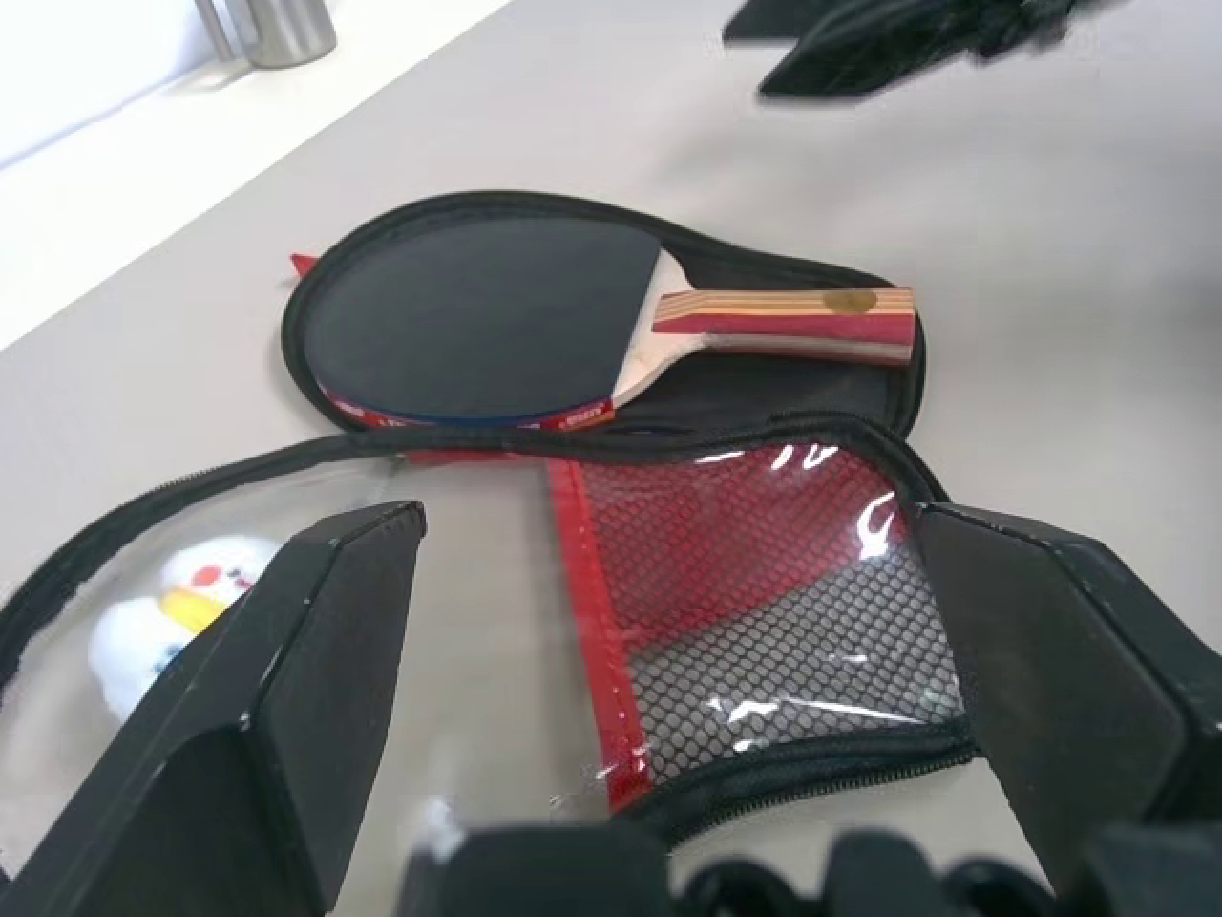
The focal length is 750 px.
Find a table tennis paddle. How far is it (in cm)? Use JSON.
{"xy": [516, 319], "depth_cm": 30.8}
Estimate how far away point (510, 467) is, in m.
0.268
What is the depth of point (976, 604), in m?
0.088
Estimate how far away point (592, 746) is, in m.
0.197
